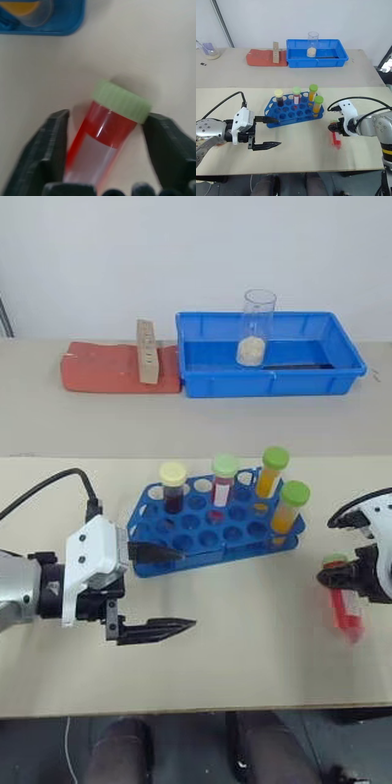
### Need to know if the spot at (93, 160) is further from the camera than the spot at (165, 134).
Yes

### Judging by depth only, is the tube @ (106, 131) nearer to the viewer than the spot at (10, 22)?
Yes

### Report the depth value at the spot at (111, 161). I need it in m. Tell me briefly.
I'd say 0.099 meters.

